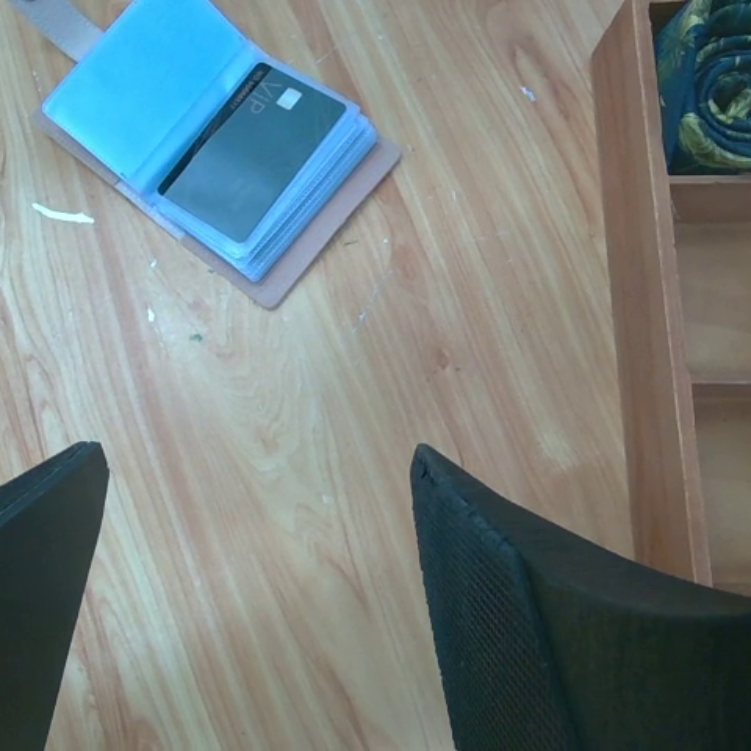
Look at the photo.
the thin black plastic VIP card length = 8.5 centimetres
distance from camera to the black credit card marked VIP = 33.1 centimetres
